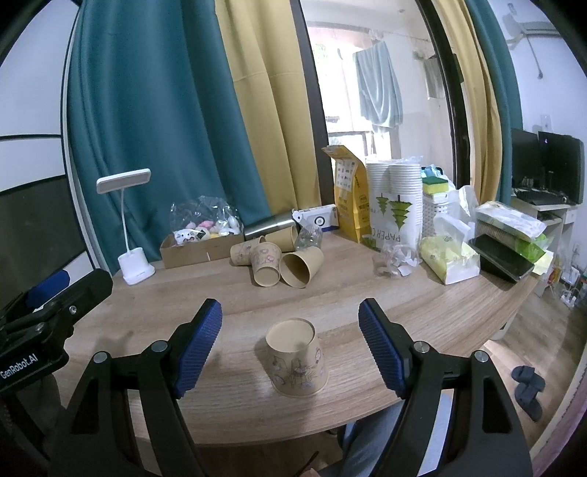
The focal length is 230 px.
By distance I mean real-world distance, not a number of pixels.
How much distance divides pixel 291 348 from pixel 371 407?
4.78 inches

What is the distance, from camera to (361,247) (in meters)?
0.56

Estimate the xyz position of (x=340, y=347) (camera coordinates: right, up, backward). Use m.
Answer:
(0.070, -0.149, -0.285)

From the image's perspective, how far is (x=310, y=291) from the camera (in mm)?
428

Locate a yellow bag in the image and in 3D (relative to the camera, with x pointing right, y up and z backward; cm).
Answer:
(348, 193), at (15.1, 12.1, -56.4)

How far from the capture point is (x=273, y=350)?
207 mm

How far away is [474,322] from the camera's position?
24.7 cm

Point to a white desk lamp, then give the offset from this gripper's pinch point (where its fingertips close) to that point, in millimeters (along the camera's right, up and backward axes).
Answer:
[133, 264], offset (-468, -34, -425)

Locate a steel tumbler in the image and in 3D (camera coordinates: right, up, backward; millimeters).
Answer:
(270,226), at (-57, 41, -643)

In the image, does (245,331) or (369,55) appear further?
(369,55)

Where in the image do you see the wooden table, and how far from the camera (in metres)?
(459, 308), 0.286 metres

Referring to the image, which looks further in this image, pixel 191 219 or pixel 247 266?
pixel 191 219

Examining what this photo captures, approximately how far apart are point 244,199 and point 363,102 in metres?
1.45

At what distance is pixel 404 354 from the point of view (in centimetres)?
6.7

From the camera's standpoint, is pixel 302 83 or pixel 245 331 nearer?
pixel 245 331

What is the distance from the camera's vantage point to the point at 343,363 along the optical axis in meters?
0.26

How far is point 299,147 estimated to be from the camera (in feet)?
1.99

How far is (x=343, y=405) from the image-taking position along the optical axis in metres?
0.20

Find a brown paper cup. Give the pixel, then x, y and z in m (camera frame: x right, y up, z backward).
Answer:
(297, 361), at (0.007, -0.121, -0.204)

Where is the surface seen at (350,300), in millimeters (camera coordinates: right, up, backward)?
(105, -105, -379)

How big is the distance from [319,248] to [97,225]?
720 millimetres

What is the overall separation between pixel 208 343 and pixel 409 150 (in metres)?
1.76
